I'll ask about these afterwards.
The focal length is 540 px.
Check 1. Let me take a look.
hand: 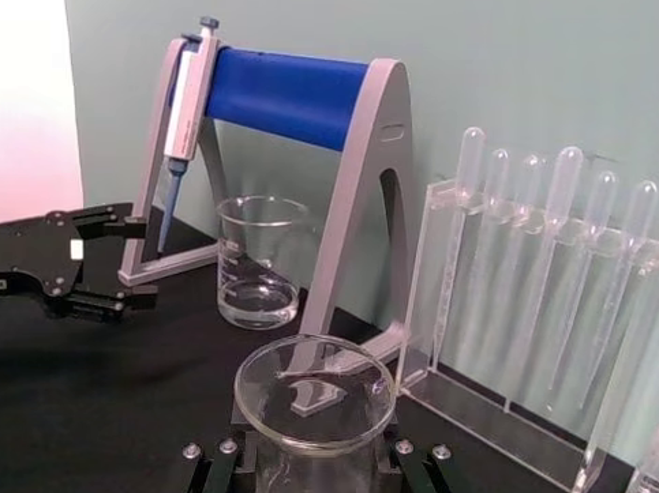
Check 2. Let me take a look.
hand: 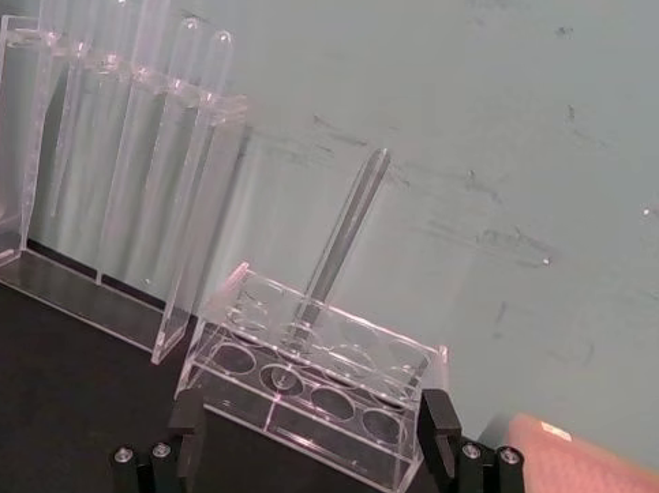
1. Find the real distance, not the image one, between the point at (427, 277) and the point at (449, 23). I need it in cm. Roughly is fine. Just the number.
16
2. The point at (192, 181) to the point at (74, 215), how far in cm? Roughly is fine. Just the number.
11
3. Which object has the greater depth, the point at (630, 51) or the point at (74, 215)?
point at (74, 215)
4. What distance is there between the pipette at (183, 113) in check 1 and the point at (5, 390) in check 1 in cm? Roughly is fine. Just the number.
29
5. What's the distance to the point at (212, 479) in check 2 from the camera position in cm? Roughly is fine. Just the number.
30
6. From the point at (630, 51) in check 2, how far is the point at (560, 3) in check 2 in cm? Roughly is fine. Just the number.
5
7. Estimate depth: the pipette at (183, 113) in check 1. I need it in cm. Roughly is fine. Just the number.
50
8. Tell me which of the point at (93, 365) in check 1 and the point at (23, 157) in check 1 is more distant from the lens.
point at (23, 157) in check 1
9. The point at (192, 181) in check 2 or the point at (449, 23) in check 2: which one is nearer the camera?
point at (449, 23) in check 2
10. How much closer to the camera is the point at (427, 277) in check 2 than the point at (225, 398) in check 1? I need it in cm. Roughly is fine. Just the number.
6
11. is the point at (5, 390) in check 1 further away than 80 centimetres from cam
no
